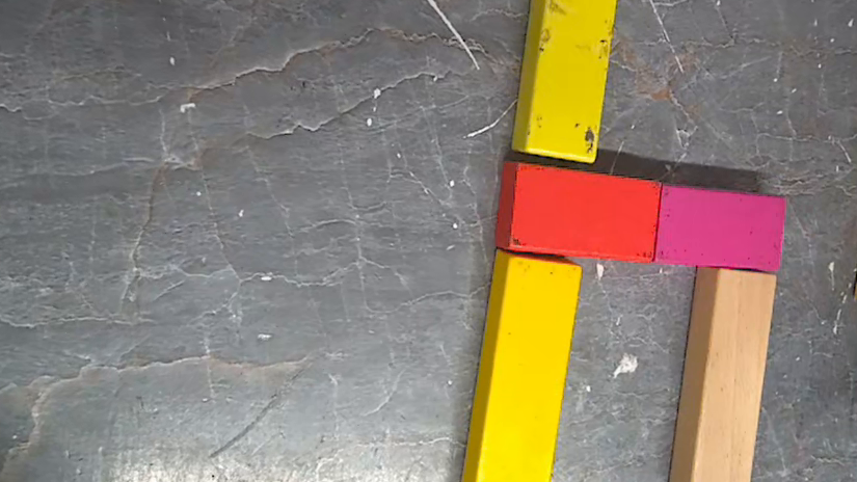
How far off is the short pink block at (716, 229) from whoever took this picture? 271 mm
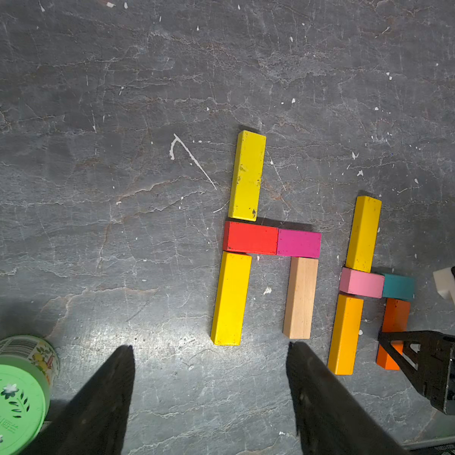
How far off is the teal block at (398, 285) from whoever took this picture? 347 mm
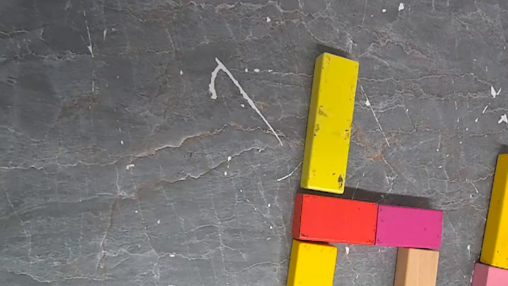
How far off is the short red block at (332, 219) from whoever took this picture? 269 mm
